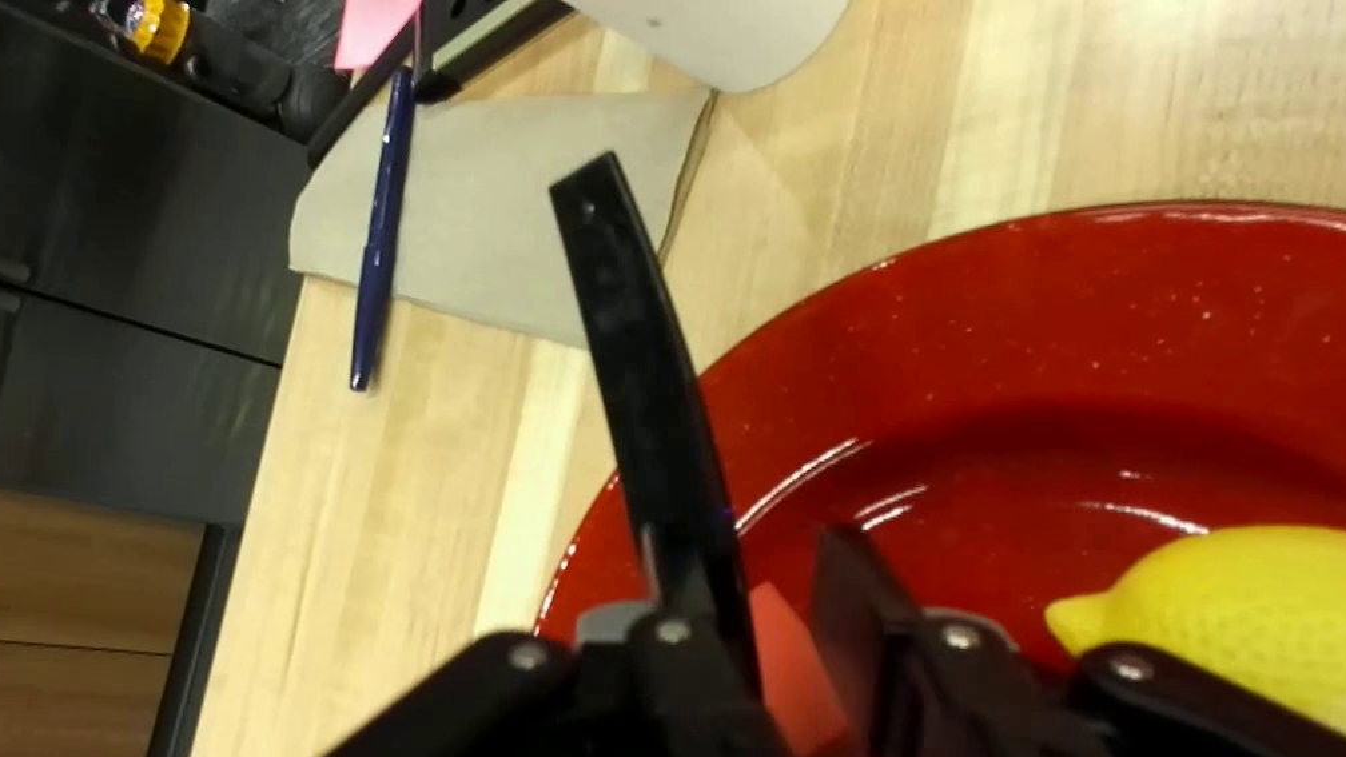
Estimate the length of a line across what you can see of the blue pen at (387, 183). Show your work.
True span ≈ 14.1 cm
Edge pixels: (362, 390), (402, 67)
Apparent span = √((402 − 362)² + (390 − 67)²) = 325 px
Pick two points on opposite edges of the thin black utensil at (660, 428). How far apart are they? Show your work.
True span ≈ 1.6 cm
Edge pixels: (613, 440), (707, 418)
Apparent span = √((707 − 613)² + (440 − 418)²) = 97 px
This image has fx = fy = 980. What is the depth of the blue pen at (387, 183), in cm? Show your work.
Depth = focal length × true span / apparent span = 980 × 14.1 / 325 = 42.5 cm
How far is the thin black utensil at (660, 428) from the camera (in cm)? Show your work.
Depth = focal length × true span / apparent span = 980 × 1.6 / 97 = 16.2 cm
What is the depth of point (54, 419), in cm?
210.2
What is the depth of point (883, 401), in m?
0.213
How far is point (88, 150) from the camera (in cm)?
209.4
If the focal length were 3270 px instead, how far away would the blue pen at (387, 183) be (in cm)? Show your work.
Depth = focal length × true span / apparent span = 3270 × 14.1 / 325 = 141.9 cm
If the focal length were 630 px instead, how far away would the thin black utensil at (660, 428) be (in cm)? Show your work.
Depth = focal length × true span / apparent span = 630 × 1.6 / 97 = 10.4 cm
